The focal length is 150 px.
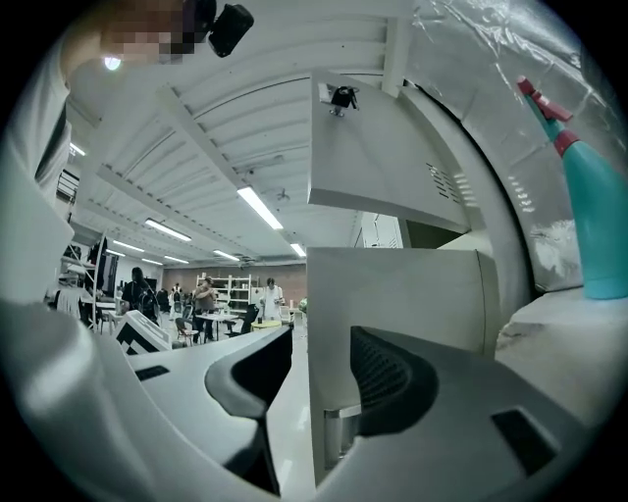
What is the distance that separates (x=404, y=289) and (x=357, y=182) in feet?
0.357

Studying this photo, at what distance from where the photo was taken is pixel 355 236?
4.144 metres

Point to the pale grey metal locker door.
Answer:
(412, 285)

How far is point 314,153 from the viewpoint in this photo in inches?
4.60

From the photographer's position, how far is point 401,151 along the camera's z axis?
160 mm

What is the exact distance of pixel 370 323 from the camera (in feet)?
0.392

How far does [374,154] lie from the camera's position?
0.457 ft

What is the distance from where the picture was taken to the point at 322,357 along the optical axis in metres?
0.108

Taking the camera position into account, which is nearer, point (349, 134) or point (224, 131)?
point (349, 134)

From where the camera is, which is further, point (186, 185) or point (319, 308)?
point (186, 185)

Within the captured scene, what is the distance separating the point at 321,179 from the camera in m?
0.110

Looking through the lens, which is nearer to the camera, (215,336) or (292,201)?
(292,201)

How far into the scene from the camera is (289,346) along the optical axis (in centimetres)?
9.7

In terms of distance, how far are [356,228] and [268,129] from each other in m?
2.979

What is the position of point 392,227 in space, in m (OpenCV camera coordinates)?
(0.279, -0.094, 0.502)

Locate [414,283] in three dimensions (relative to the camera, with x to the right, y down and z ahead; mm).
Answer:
(98, 30, 132)

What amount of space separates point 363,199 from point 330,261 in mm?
61

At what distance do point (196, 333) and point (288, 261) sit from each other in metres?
3.394
